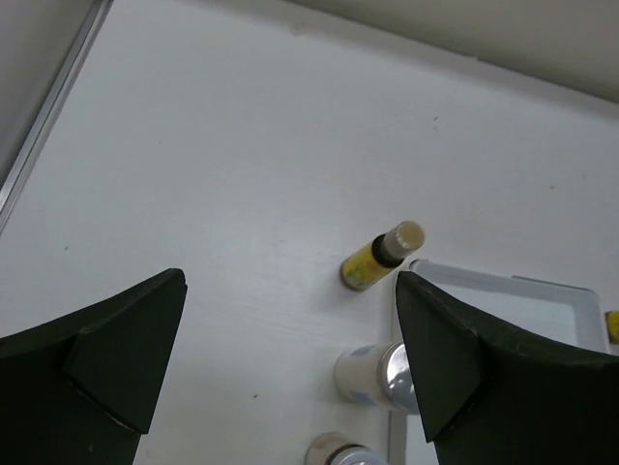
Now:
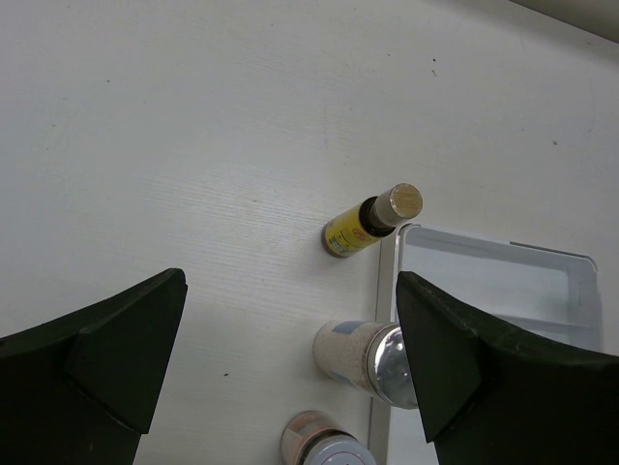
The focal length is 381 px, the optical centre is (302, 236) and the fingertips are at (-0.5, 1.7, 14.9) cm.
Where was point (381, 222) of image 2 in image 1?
[391, 255]
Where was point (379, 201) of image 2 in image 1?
[387, 237]
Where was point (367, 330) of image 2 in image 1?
[381, 348]
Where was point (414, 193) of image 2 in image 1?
[417, 228]
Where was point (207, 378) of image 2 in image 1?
[237, 400]
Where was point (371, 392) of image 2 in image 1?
[388, 404]
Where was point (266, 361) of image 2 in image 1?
[292, 385]
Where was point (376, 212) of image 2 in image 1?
[386, 246]
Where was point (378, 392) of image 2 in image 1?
[392, 401]
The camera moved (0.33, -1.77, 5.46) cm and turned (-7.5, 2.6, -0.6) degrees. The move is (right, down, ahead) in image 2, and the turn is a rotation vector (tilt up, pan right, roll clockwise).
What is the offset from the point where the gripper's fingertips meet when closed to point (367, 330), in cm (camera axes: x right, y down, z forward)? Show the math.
In image 1: (381, 348)
Lens distortion: small
Corrected for the turn = (381, 348) rotated by (7.5, -2.6, 0.6) degrees = (360, 296)
Shift in y = 296 − 330 = -34 px
Pixels from centre = 296 − 236 = 60 px
Depth = (focal length × move down − pixels from centre × move ahead) / shift = (381 × (-1.77) − 60 × 5.46) / (-34) = (-674.37 − 327.6) / (-34) = -1001.97 / (-34) = 29.5 cm
Right of the camera = (x − centre x) × depth / focal length = (367 − 302) × 29.5 / 381 = 5.0 cm
Down from the camera = (y − centre y) × depth / focal length = (330 − 236) × 29.5 / 381 = 7.3 cm
Offset = (right, down, depth) − fingertips = (5.0, 7.3, 29.5) − (-0.5, 1.7, 14.9) = (5.5, 5.6, 14.6) cm
Would the fingertips close on that exact spot? no
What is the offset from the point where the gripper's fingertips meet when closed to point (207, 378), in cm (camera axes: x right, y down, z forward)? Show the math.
In image 1: (237, 400)
Lens distortion: small
Corrected for the turn = (237, 400) rotated by (7.5, -2.6, 0.6) degrees = (221, 344)
Shift in y = 344 − 378 = -34 px
Pixels from centre = 344 − 236 = 108 px
Depth = (focal length × move down − pixels from centre × move ahead) / shift = (381 × (-1.77) − 108 × 5.46) / (-34) = (-674.37 − 589.68) / (-34) = -1264.05 / (-34) = 37.2 cm
Right of the camera = (x − centre x) × depth / focal length = (207 − 302) × 37.2 / 381 = -9.3 cm
Down from the camera = (y − centre y) × depth / focal length = (378 − 236) × 37.2 / 381 = 13.9 cm
Offset = (right, down, depth) − fingertips = (-9.3, 13.9, 37.2) − (-0.5, 1.7, 14.9) = (-8.8, 12.2, 22.3) cm
Would the fingertips close on that exact spot? no
